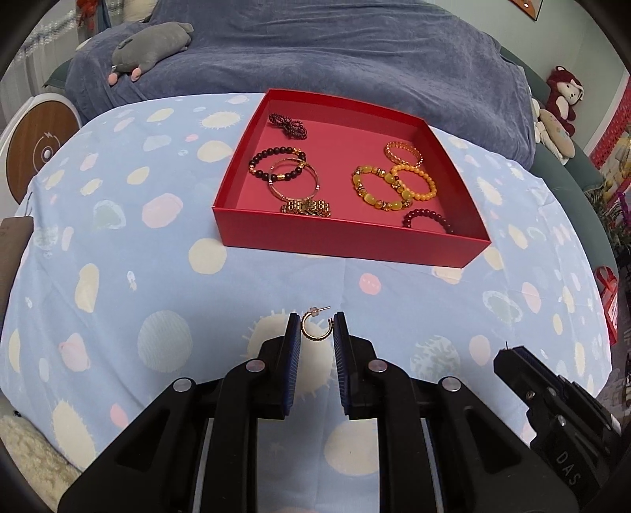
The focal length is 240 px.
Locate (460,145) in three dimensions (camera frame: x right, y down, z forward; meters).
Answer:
(0.297, -0.230, 0.399)

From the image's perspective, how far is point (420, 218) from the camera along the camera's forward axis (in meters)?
0.251

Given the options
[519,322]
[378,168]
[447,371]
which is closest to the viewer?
[447,371]

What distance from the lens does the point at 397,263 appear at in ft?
0.706

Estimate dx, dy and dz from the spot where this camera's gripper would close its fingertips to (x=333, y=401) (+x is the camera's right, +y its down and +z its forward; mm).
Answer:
(12, 66, 16)

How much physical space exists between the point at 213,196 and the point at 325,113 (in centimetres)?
21.1

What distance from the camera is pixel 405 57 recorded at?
79.3 cm

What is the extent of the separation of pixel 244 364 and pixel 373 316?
128mm

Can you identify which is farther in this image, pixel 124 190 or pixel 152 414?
pixel 124 190

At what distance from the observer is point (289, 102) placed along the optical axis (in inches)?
11.77

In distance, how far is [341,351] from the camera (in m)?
0.090

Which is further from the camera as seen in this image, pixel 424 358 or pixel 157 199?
pixel 157 199

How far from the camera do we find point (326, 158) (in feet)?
0.919

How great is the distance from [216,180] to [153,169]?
96 mm

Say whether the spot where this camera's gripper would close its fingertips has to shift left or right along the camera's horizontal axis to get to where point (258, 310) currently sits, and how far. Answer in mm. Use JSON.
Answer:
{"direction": "left", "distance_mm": 42}

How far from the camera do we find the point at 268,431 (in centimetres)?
12.9

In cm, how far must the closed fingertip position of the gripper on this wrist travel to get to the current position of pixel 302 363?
5.0

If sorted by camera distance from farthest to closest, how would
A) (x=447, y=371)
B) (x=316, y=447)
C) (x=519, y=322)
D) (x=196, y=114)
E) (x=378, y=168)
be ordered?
(x=196, y=114), (x=378, y=168), (x=519, y=322), (x=447, y=371), (x=316, y=447)

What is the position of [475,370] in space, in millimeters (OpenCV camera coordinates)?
(145, 104, 168)

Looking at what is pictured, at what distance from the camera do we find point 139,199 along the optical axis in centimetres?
20.9

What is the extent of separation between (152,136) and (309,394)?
0.387 metres

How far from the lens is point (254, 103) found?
349 mm

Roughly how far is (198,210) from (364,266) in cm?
16.4

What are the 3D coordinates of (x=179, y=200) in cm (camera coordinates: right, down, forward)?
(-14.0, -5.7, 21.6)

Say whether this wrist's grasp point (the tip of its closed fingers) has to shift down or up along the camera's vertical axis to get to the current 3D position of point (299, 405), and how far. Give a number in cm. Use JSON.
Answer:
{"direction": "down", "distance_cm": 6.6}

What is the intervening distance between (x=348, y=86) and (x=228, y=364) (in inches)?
33.87

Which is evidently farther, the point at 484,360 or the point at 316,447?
the point at 484,360
